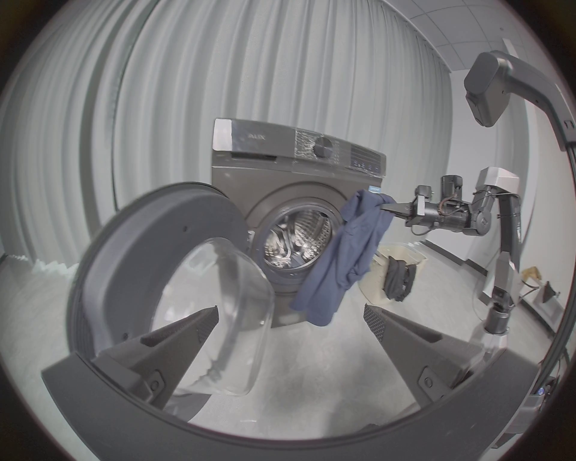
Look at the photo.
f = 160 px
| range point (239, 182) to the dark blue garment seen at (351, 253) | 34 centimeters |
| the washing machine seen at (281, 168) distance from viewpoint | 41 centimeters |
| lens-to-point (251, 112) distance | 74 centimeters |
